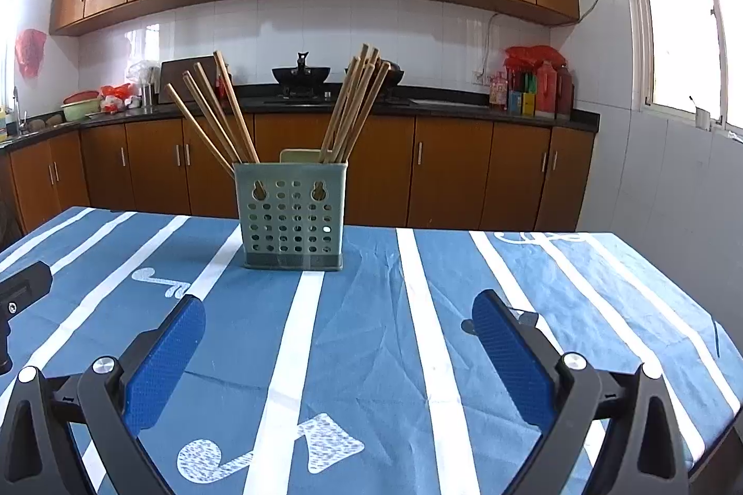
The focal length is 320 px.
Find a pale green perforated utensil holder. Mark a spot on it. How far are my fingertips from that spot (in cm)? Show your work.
Where the fingertips would meet: pixel (342, 291), depth ≈ 12.9 cm
Pale green perforated utensil holder: pixel (292, 201), depth ≈ 36.3 cm
Forward = object depth - fingertip depth = 36.3 - 12.9 = 23.4 cm
Right of the fingertips ≈ -5.5 cm
Down from the fingertips ≈ -3.8 cm
Distance = √(forward² + right² + down²) = √(23.4² + (-5.5)² + (-3.8)²) = 24.3 cm
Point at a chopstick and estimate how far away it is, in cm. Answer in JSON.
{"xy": [228, 166], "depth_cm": 35.8}
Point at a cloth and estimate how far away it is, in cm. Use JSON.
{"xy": [333, 406], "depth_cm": 21.3}
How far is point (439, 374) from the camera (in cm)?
24.1
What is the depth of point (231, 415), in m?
0.195
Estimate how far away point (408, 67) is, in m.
1.821
